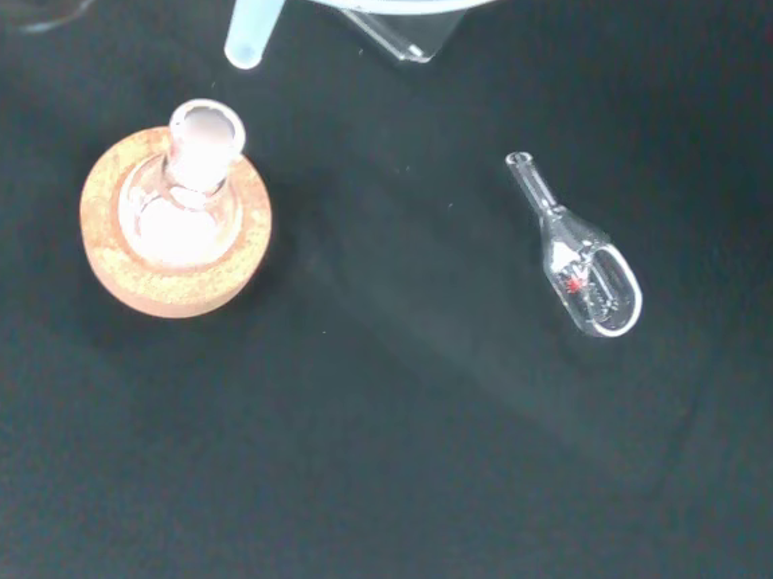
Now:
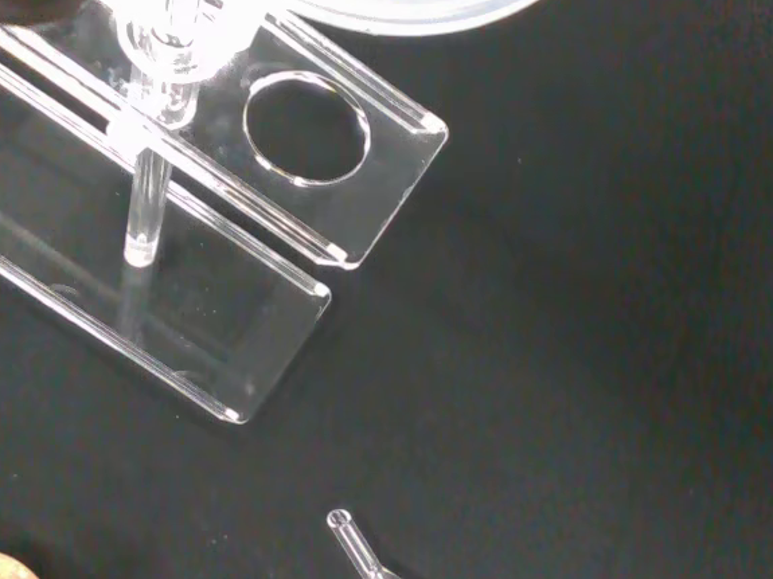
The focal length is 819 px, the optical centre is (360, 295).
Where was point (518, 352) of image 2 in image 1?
[693, 23]
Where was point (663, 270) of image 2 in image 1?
out of view
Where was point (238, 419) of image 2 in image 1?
[421, 57]
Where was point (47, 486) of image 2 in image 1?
[244, 101]
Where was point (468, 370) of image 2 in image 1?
[643, 35]
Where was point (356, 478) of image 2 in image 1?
[532, 127]
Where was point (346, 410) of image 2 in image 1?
[522, 62]
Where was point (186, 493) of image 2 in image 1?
[372, 123]
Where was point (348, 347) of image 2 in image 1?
[524, 1]
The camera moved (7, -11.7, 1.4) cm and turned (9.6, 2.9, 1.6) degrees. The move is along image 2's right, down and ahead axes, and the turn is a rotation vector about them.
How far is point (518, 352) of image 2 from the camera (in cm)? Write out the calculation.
In image 1: (693, 23)
Lens distortion: small
Without the rotation = (693, 23) rotated by (-9.6, -2.9, -1.6) degrees = (628, 164)
Parallax in y = 164 - 352 = -188 px
Pixels from centre = 164 - 295 = -131 px
Depth = (focal length * move down - pixels from centre * move ahead) / parallax = (819 * (-11.7) - (-131) * 1.4) / (-188) = (-9582.3 - (-183.4)) / (-188) = -9398.9 / (-188) = 50.0 cm
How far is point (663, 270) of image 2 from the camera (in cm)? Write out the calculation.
In image 1: out of view, so can't triangulate
Estimated depth: about 56.1 cm
